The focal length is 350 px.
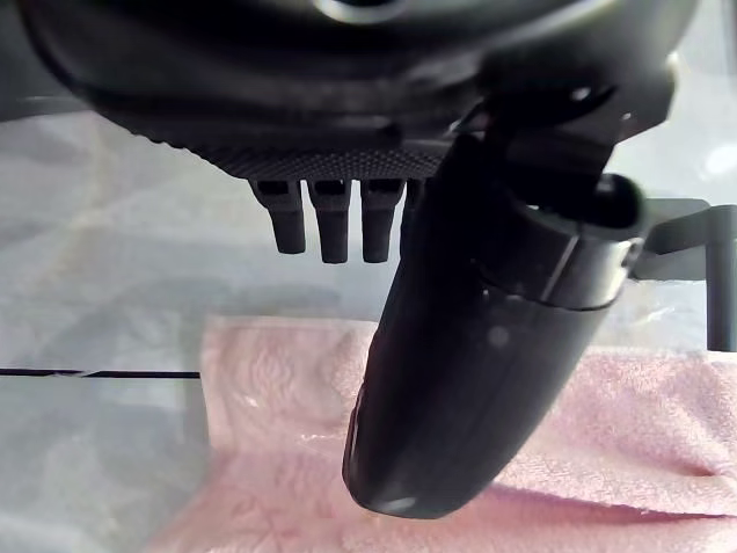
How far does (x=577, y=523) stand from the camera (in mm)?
180

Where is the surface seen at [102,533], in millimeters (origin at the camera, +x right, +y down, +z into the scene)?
(-210, 204, 277)

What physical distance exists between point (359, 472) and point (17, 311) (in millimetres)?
363

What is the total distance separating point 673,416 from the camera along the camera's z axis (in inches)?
7.20

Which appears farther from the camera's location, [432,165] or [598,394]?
[598,394]

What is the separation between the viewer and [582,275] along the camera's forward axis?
47 mm

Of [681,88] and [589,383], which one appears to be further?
[681,88]

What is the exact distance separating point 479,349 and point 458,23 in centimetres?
4.4

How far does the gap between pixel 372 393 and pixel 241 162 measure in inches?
2.17

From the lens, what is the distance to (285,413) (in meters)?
0.212

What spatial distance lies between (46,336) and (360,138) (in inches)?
14.19

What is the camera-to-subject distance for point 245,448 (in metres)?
0.217

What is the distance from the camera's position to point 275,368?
20.9 cm

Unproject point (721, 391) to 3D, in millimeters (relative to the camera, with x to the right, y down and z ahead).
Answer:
(195, 63, 181)

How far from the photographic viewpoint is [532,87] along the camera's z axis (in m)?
0.047

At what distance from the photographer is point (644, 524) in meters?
0.176

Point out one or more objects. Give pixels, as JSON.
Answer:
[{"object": "towel", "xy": [658, 428]}, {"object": "bar bracket", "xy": [693, 230]}]
